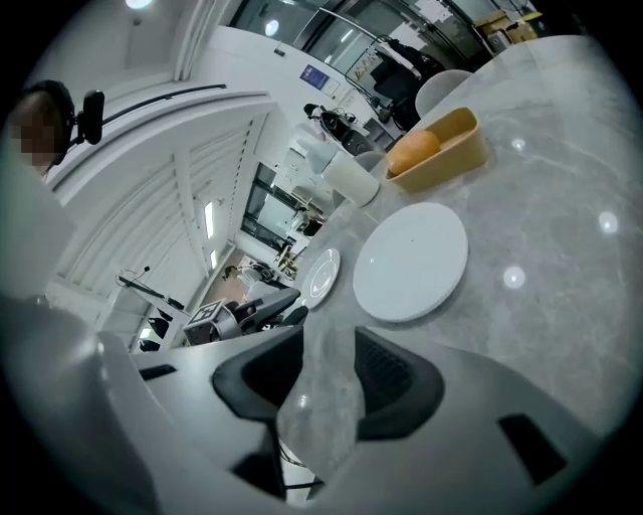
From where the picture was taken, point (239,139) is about 236.1 cm away.
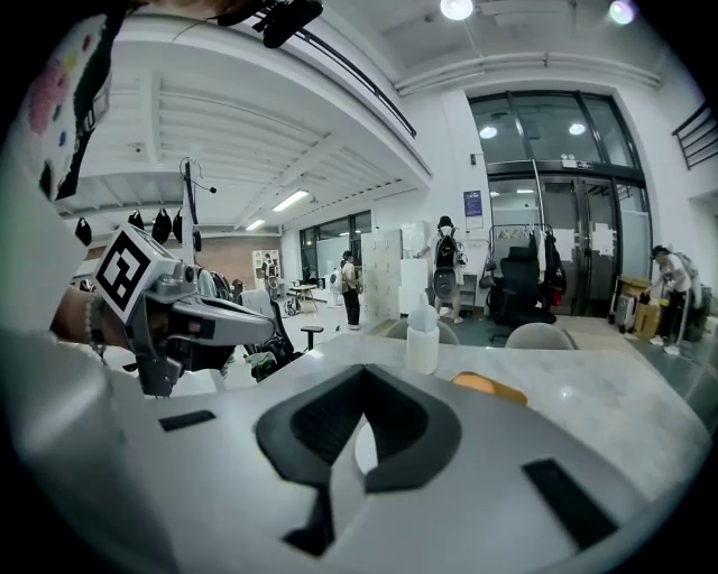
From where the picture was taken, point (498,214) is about 233.1 cm away.
